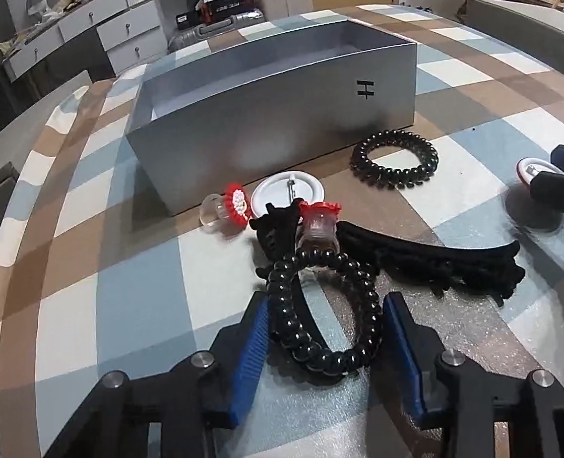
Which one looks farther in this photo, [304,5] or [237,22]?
[304,5]

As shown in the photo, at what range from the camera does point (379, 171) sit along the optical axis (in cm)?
16.7

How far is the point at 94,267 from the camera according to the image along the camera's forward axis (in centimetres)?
18.1

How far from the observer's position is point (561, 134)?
0.169 meters

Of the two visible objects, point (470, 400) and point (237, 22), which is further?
point (237, 22)

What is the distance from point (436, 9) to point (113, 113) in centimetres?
229.9

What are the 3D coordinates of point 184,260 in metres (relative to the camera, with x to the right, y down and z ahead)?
(-0.055, 0.017, 0.167)

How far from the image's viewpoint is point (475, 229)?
0.137m

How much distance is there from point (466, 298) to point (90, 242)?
0.237 m

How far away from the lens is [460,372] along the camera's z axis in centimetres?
6.4

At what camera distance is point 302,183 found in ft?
0.597

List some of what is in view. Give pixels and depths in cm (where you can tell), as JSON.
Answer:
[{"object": "grey box", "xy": [275, 121], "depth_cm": 17.0}, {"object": "black coil hair tie", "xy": [323, 312]}]

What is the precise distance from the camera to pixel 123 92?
0.426m

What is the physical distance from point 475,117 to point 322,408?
0.229m

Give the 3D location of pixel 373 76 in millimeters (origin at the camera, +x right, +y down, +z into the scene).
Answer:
(53, -93, 167)

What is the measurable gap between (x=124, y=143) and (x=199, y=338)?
0.798 feet

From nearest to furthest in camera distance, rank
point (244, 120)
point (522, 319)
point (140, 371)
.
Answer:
point (522, 319), point (140, 371), point (244, 120)

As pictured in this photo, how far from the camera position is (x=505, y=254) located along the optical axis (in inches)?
4.44
